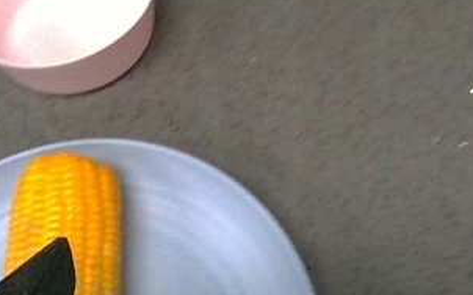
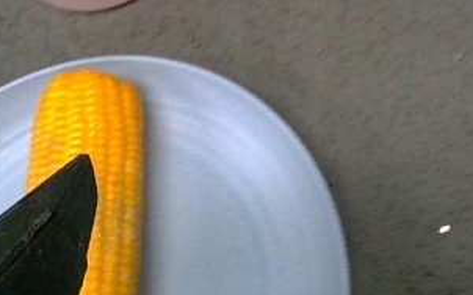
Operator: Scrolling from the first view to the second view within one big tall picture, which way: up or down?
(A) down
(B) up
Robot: (A)
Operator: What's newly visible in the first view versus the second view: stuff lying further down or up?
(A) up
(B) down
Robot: (A)
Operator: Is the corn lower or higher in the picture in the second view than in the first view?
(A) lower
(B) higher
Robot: (B)
